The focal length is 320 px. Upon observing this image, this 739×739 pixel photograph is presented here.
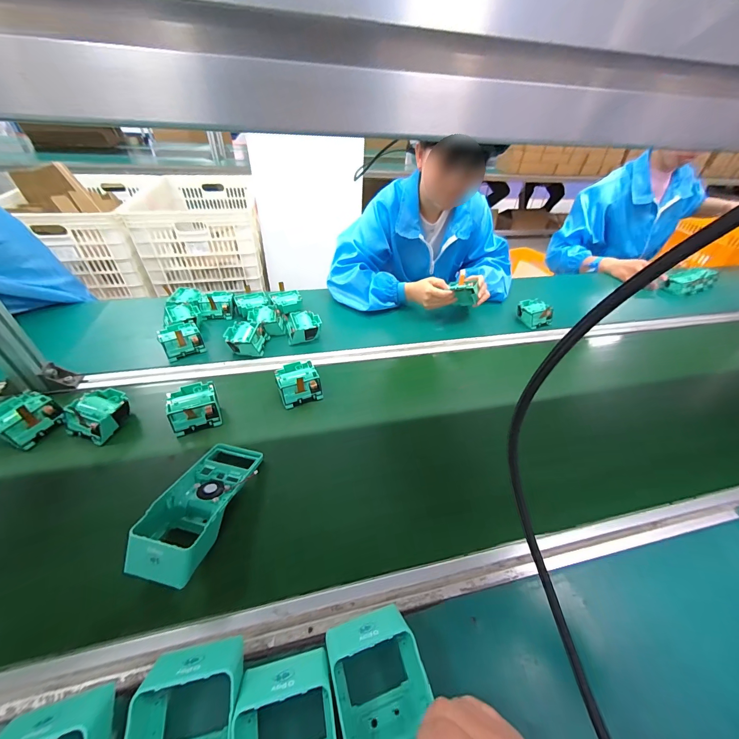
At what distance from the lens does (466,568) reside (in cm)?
40.1

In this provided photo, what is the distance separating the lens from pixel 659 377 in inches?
51.00

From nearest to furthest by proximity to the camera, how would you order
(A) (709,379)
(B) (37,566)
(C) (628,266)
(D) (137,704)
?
(D) (137,704) < (B) (37,566) < (C) (628,266) < (A) (709,379)

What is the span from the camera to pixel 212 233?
126.2 cm

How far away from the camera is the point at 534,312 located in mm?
813

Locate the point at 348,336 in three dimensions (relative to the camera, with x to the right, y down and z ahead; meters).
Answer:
(-0.051, -0.081, 0.783)

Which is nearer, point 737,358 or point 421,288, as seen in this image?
point 421,288

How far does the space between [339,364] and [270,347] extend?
7.15 inches

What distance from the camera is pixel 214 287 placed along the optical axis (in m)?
1.389

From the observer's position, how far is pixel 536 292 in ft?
4.040

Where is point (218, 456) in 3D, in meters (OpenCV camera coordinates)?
(-0.243, 0.140, 0.514)

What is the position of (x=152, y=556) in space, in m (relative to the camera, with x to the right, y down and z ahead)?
(-0.247, 0.213, 0.364)

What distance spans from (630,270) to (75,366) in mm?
1592

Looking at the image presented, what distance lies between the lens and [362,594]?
377 mm

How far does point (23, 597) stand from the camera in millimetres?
571

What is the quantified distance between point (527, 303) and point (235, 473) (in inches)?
31.29

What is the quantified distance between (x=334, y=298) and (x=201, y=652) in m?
0.728

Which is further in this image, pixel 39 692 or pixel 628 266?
pixel 628 266

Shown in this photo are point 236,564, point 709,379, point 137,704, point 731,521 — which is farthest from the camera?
point 709,379

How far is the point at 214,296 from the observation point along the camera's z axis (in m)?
0.768

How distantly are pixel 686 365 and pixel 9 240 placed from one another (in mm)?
2099

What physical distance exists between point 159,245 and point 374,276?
0.967m

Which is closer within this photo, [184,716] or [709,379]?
[184,716]
